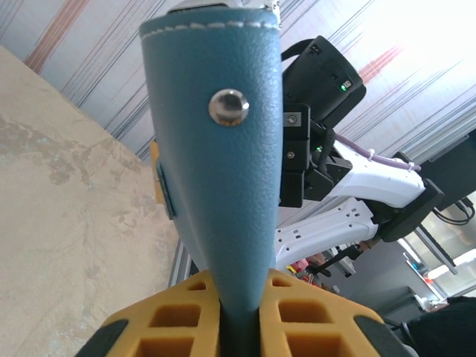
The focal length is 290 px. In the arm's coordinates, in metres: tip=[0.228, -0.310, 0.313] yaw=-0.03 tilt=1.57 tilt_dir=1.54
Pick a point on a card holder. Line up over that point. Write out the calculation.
Card holder: pixel (216, 149)
Going straight down, the gripper lands: below the picture
Gap right in the picture ≈ -0.041 m
Gap up in the picture ≈ -0.020 m (measured in the arm's xy plane; from this camera angle, the point appears above the landing spot)
Picture right, in the arm's axes = (cos(yaw), sin(yaw)) = (cos(-0.03), sin(-0.03)) = (1.000, -0.030)
Picture up, in the arm's axes = (-sin(yaw), cos(yaw)) = (0.030, 1.000)
Move = gap right · picture right + gap up · picture up = -0.041 · (1.000, -0.030) + (-0.020) · (0.030, 1.000) = (-0.042, -0.019) m
Goal = tip + move = (0.228, -0.310) + (-0.042, -0.019) = (0.186, -0.329) m
Length of the move = √((-0.042)² + (-0.019)²) = 0.046 m
Lined up to begin with (within 0.02 m)? 0.046 ≥ 0.02, so no
